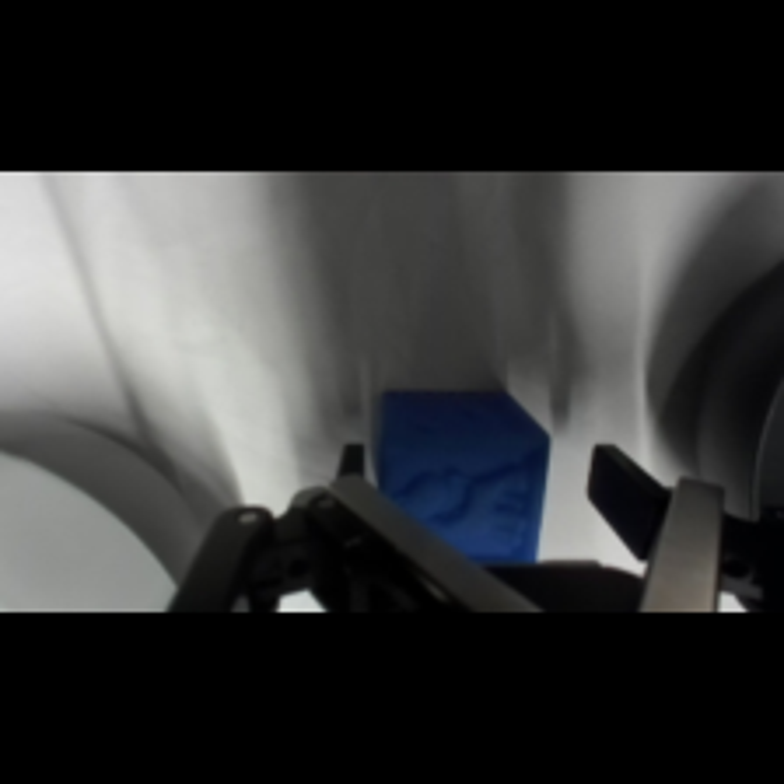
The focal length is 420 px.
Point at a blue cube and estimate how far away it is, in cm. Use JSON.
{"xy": [463, 470], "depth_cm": 14.1}
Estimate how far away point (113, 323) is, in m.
0.172
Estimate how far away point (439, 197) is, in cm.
16.1
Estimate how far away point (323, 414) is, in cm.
18.3
